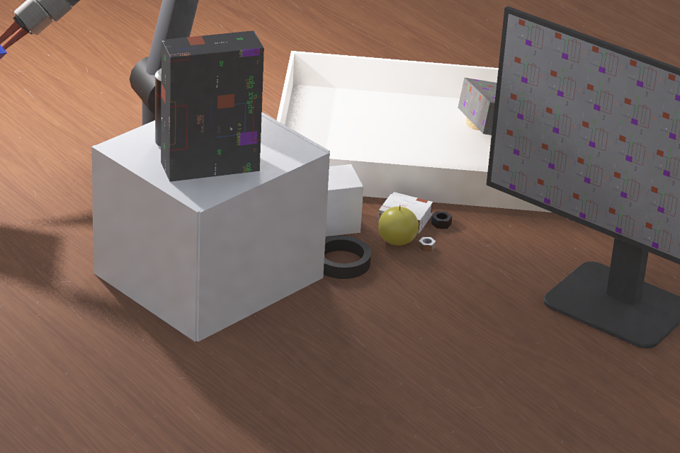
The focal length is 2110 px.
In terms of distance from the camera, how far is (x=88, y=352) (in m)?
3.434

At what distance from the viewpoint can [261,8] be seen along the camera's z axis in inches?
177.07

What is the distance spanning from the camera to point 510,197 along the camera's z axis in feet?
12.655

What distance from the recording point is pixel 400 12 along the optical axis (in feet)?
14.809

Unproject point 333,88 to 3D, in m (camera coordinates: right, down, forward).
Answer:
(-0.013, -0.276, 4.211)

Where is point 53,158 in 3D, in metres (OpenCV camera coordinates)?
(-0.536, -0.128, 3.939)

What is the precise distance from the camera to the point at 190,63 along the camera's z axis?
3301 mm

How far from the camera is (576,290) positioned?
363.9 cm

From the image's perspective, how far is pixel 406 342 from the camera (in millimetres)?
3504

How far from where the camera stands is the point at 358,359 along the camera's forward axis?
345.7cm

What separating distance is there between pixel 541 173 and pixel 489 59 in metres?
0.804

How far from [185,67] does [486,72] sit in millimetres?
1017

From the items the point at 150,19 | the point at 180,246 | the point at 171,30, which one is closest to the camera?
the point at 180,246

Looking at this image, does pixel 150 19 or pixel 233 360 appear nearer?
pixel 233 360

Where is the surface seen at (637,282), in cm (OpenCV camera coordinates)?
(50.6, 9.5, 358.3)

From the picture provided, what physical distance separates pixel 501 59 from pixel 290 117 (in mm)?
676

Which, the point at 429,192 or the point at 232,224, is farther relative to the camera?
the point at 429,192

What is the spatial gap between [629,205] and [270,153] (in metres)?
0.604

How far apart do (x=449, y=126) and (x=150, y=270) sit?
853 mm

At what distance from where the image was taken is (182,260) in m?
3.416

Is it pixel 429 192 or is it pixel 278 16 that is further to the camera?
pixel 278 16

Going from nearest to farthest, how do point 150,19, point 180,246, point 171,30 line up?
point 180,246, point 171,30, point 150,19

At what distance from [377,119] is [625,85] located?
804 millimetres
